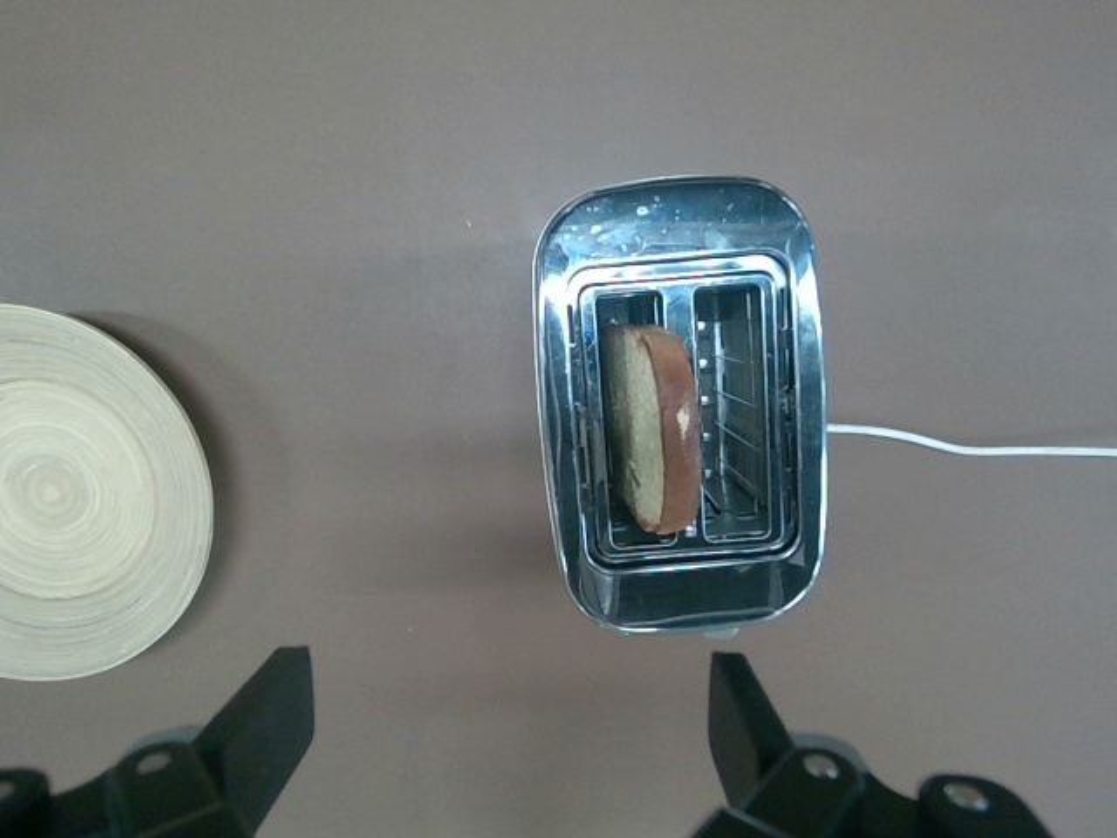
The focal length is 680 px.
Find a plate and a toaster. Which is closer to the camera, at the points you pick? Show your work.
Plate: pixel (77, 491), depth: about 55.2 cm
Toaster: pixel (678, 590), depth: about 37.6 cm
Compare the depths: 37.6 < 55.2
Closer: toaster
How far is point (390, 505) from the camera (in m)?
0.557
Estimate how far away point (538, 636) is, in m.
0.571
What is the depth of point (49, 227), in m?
0.531
